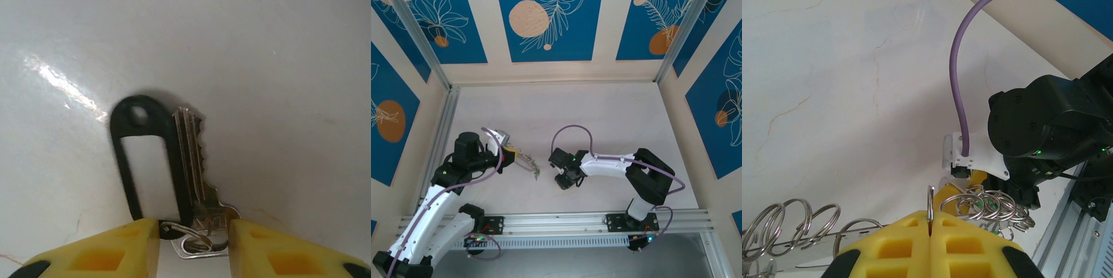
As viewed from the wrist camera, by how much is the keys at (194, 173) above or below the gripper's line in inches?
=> up: 0.8
